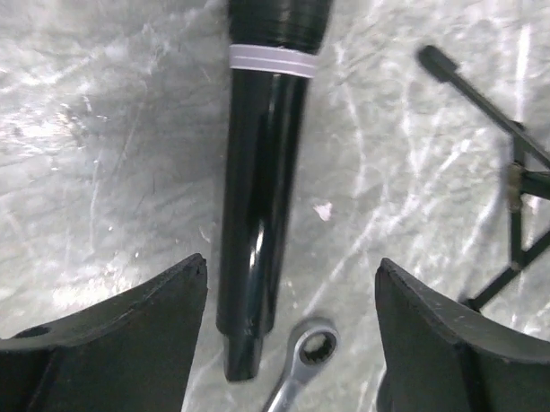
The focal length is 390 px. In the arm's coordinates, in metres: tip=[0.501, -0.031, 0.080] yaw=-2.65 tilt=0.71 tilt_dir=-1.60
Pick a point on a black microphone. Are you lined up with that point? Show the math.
Black microphone: at (277, 27)
Going straight down, the gripper lands at: (264, 235)
Offset right in the picture ≈ 0.004 m
Offset up in the picture ≈ 0.088 m
Picture right, in the arm's axes = (cos(yaw), sin(yaw)) = (cos(-2.65), sin(-2.65)) = (-0.882, -0.472)
Picture up, in the arm's axes = (-sin(yaw), cos(yaw)) = (0.472, -0.882)
Move = offset right × picture right + offset up × picture up = 0.004 × (-0.882, -0.472) + 0.088 × (0.472, -0.882) = (0.038, -0.080) m
Target = tip + move = (0.501, -0.031) + (0.038, -0.080) = (0.539, -0.111) m
Distance to move = √(0.038² + (-0.080)²) = 0.089 m
Lined up (within 0.02 m)? 0.089 ≥ 0.02, so no
